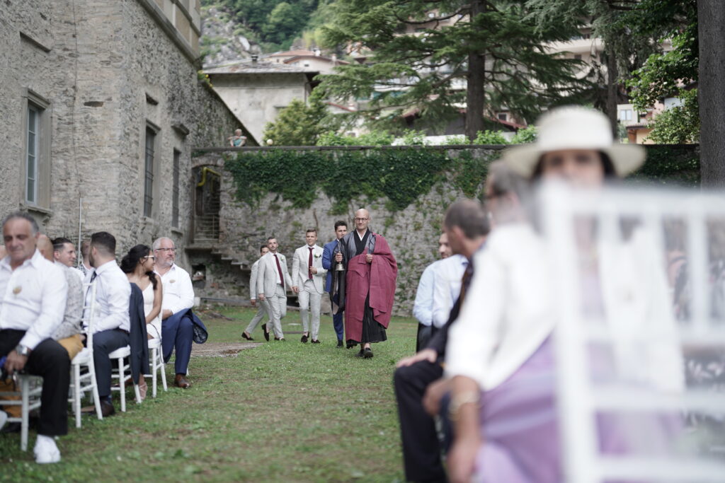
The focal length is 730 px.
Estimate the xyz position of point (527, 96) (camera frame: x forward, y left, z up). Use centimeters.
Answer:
(2600, -587, 517)

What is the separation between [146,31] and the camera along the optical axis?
1620 centimetres

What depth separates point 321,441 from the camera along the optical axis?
5.17m

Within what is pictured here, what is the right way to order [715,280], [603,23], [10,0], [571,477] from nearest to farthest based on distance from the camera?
[571,477]
[715,280]
[10,0]
[603,23]

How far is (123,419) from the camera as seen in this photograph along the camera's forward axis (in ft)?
19.8

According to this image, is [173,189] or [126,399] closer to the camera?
[126,399]

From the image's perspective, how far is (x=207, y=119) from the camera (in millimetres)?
23062

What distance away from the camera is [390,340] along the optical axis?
13578 millimetres

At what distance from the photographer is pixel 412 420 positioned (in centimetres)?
357

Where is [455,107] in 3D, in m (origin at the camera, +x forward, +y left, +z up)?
(26.80, -3.42, 4.92)

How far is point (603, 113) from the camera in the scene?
81.9ft

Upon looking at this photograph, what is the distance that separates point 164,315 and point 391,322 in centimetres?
1277

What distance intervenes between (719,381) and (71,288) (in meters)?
4.33

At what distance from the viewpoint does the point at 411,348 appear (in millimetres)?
11719

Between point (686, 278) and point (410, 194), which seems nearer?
point (686, 278)

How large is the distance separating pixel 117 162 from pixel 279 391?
29.2 ft

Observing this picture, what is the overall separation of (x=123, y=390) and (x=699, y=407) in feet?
17.5

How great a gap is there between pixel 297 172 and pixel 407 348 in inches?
486

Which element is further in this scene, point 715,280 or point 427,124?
point 427,124

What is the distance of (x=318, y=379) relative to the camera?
8273 millimetres

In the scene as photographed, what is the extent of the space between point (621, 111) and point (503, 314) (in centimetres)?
5309

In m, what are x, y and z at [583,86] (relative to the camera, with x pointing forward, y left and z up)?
(25.83, -7.81, 5.49)

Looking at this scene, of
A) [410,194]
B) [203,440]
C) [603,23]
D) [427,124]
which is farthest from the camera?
[427,124]
